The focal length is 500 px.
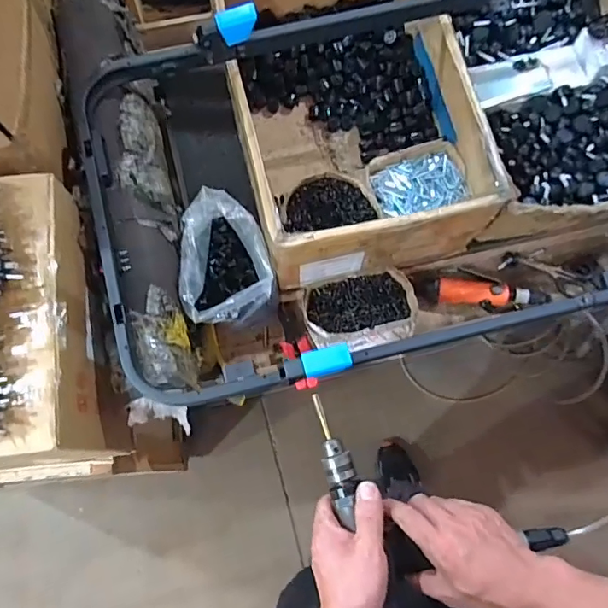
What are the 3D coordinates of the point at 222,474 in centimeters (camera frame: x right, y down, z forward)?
(-23.6, 49.1, 138.6)

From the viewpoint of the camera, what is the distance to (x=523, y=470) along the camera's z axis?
144.8cm

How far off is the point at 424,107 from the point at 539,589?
2.492ft

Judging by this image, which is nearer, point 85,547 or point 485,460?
point 85,547

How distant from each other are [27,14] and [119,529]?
47.14 inches

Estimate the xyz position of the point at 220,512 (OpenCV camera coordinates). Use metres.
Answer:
(-0.237, 0.592, 1.357)

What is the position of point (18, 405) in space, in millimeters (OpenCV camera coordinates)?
(-315, 112, 530)

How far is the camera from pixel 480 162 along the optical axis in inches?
30.82

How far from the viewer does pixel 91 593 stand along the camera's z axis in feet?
4.24

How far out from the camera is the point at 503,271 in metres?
0.91

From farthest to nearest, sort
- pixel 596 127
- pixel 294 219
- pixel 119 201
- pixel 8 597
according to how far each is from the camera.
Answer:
1. pixel 8 597
2. pixel 596 127
3. pixel 294 219
4. pixel 119 201

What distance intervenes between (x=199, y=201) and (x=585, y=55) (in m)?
0.72

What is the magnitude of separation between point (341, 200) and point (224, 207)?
0.20 meters

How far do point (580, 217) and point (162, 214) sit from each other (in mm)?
631

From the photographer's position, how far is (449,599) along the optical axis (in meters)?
0.48

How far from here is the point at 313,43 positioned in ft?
3.06

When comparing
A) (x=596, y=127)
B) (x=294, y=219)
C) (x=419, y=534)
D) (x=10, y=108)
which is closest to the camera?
(x=419, y=534)

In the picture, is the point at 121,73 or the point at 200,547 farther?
the point at 200,547

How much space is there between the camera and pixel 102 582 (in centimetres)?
129.6

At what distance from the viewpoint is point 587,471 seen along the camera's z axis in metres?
1.41

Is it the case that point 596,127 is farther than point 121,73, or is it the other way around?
point 596,127

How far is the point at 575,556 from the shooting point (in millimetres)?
1429

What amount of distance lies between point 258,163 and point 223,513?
1.03 m
